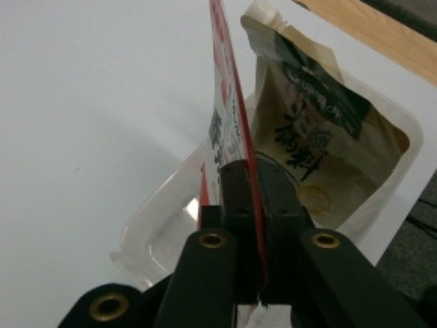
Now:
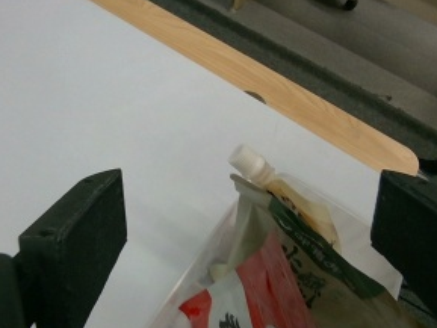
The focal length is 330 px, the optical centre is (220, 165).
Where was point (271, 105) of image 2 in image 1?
[315, 12]
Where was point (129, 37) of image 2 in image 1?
out of view
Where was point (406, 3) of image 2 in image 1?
out of view
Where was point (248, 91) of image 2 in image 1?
[295, 0]
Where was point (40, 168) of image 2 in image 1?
[91, 60]
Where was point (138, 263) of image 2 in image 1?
[170, 143]
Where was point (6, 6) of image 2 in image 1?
out of view
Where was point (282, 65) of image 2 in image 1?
hidden
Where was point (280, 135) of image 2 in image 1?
[320, 40]
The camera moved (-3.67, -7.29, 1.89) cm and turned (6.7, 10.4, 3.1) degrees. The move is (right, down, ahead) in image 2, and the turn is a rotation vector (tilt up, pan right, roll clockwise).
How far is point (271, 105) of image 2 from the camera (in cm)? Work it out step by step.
Match in image 1: (315, 12)
Lens distortion: small
With the camera's turn undone = (315, 12) rotated by (-6.7, -10.4, -3.1) degrees = (243, 58)
Parallax in y = 58 - 105 = -47 px
Pixels from centre = 58 - 165 = -107 px
Depth = (focal length × move down - pixels from centre × move ahead) / parallax = (330 × (-7.29) - (-107) × 1.89) / (-47) = (-2405.7 - (-202.23)) / (-47) = -2203.47 / (-47) = 46.9 cm
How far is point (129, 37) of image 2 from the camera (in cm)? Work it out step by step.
Match in image 1: out of view, so can't triangulate
Depth ≈ 47.2 cm
